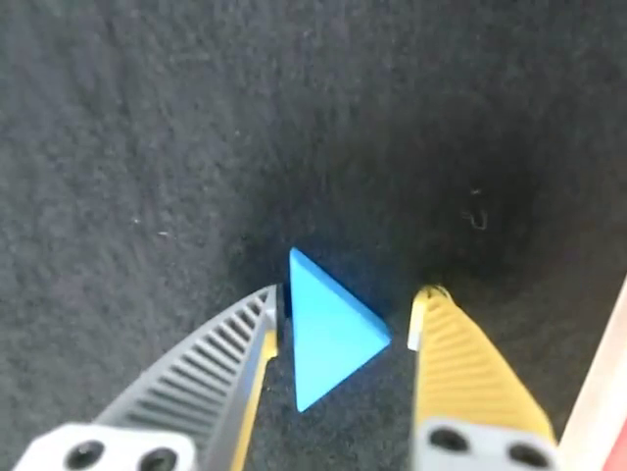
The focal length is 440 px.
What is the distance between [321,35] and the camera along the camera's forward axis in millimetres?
90

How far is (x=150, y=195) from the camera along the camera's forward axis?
101 millimetres

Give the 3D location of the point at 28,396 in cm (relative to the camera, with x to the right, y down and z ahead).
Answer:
(-7.6, 4.6, 12.4)

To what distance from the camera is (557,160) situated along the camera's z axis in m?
0.099

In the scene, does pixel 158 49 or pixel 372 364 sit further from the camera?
pixel 372 364

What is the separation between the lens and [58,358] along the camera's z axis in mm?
118

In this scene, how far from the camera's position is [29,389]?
0.123 m

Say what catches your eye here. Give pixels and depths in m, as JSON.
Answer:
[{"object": "blue triangle", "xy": [328, 329], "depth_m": 0.110}]

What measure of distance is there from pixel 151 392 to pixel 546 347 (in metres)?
0.099

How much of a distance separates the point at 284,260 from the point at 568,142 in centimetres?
6.8

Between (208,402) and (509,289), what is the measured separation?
0.077 meters

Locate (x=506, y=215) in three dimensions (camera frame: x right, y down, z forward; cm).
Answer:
(4.8, -0.3, 10.4)

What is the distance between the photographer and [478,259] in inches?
4.29

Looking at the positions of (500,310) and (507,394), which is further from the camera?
(500,310)

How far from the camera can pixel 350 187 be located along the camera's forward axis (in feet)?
0.331

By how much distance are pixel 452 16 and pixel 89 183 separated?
0.277 ft

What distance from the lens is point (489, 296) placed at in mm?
113
